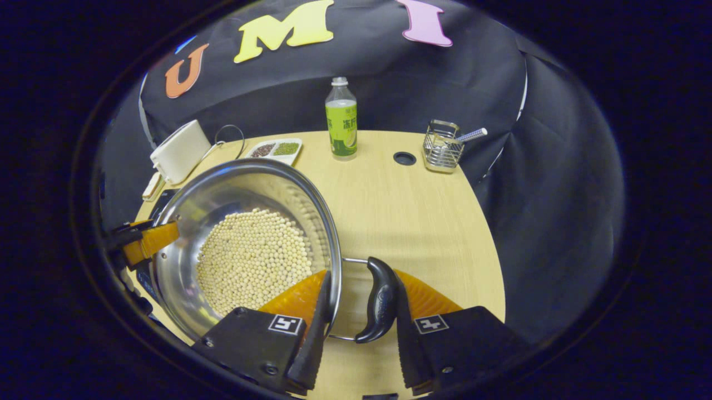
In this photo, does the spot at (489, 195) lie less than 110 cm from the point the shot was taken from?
Yes.
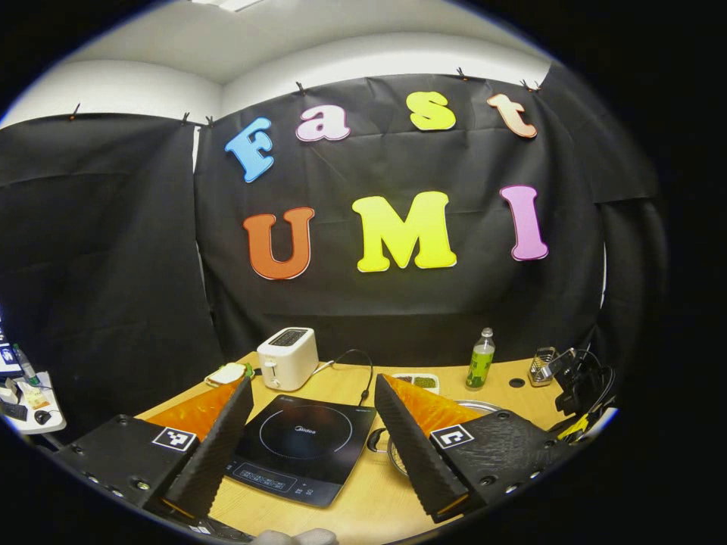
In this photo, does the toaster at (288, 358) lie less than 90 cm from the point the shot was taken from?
Yes.
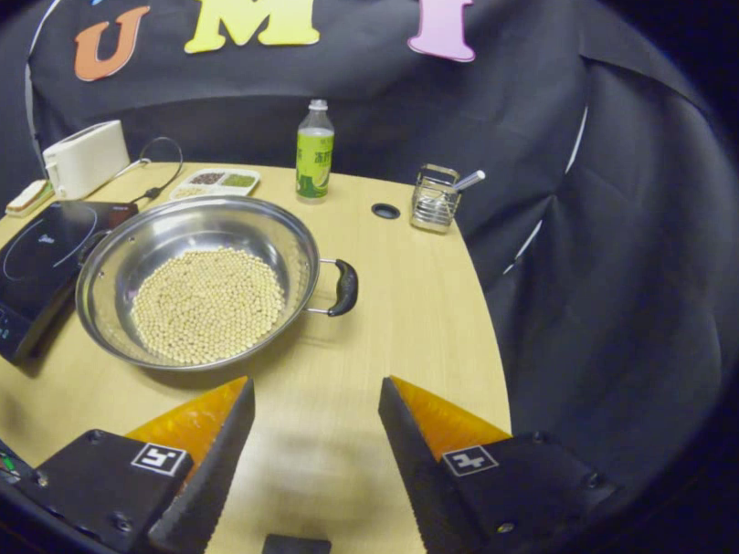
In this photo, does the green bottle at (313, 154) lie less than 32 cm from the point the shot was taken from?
No.
